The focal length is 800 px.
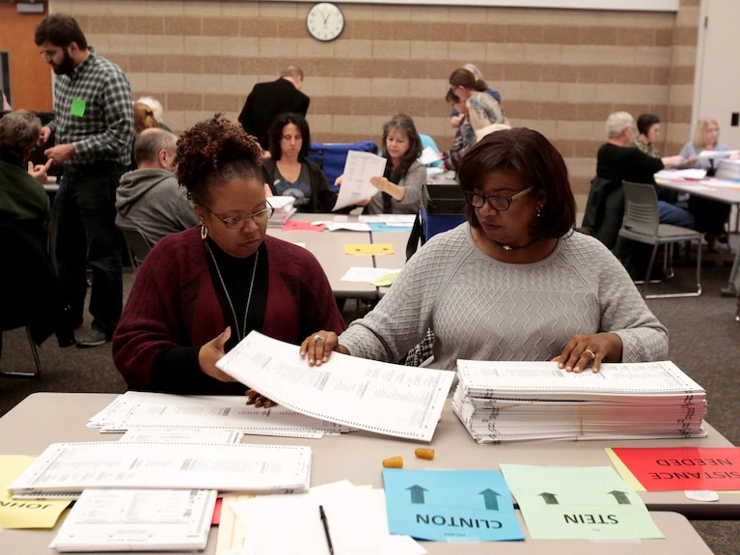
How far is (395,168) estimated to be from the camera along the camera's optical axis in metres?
4.87

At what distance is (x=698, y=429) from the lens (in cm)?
156

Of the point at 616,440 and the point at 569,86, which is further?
the point at 569,86

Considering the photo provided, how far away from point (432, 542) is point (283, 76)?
18.6ft

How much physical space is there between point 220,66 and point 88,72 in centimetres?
392

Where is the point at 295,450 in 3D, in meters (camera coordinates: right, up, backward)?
(-0.13, -0.31, -1.45)

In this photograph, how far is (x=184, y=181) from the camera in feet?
6.36

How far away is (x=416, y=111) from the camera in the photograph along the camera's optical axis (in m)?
8.22

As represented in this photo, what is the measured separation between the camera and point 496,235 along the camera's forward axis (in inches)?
74.2

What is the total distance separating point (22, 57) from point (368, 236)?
5.99m

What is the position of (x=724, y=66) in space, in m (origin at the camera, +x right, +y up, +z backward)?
(3.52, 2.10, -7.97)

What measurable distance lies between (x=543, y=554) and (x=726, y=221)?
685cm

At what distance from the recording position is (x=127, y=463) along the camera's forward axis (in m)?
1.35

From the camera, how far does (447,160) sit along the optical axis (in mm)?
6059

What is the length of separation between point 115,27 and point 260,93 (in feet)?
9.11

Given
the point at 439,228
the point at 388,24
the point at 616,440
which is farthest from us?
the point at 388,24

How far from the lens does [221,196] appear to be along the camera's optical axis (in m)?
1.88

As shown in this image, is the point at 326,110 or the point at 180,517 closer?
the point at 180,517

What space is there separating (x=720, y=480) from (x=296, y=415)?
2.61ft

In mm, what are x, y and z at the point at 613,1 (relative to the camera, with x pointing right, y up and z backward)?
(2422, 2749, -7994)

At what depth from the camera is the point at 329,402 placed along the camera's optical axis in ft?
5.15

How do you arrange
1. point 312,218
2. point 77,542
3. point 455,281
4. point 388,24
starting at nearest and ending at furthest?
1. point 77,542
2. point 455,281
3. point 312,218
4. point 388,24
